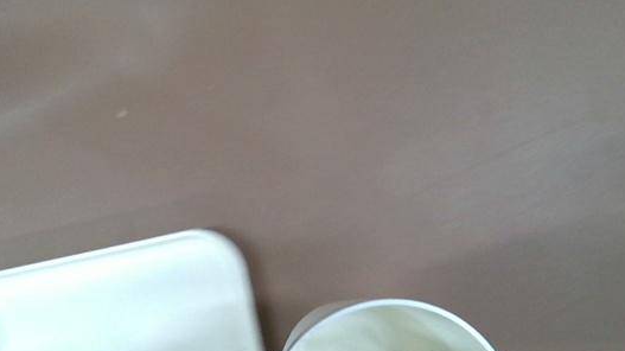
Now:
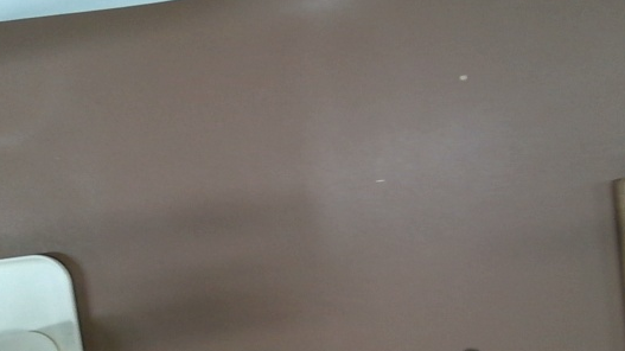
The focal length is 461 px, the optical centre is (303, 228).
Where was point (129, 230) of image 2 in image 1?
[319, 186]
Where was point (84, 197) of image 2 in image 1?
[249, 143]
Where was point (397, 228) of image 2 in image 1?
out of view
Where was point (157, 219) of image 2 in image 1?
[361, 166]
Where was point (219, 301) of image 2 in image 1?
[467, 285]
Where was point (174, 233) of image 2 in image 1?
[389, 184]
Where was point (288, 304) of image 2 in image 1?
[579, 280]
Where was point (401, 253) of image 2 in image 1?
out of view
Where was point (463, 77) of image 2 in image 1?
out of view
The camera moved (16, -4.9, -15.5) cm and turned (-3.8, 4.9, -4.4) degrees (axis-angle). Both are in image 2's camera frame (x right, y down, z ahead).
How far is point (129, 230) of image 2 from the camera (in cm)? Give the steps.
In image 1: (319, 186)
Lens distortion: small
With the camera's turn undone = (319, 186) rotated by (3.8, -4.9, 4.4) degrees = (284, 155)
Shift in x = 284 - 129 = 155 px
Pixels from centre = 284 - 303 = -19 px
Depth = (focal length × move right - pixels from centre × move ahead) / shift = (461 × 16 - (-19) × (-15.5)) / 155 = (7376 - 294.5) / 155 = 7081.5 / 155 = 45.7 cm
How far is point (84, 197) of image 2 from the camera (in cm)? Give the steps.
In image 1: (249, 143)
Lens distortion: small
With the camera's turn undone = (249, 143) rotated by (3.8, -4.9, 4.4) degrees = (216, 104)
Shift in x = 216 - 84 = 132 px
Pixels from centre = 216 - 303 = -87 px
Depth = (focal length × move right - pixels from centre × move ahead) / shift = (461 × 16 - (-87) × (-15.5)) / 132 = (7376 - 1348.5) / 132 = 6027.5 / 132 = 45.7 cm
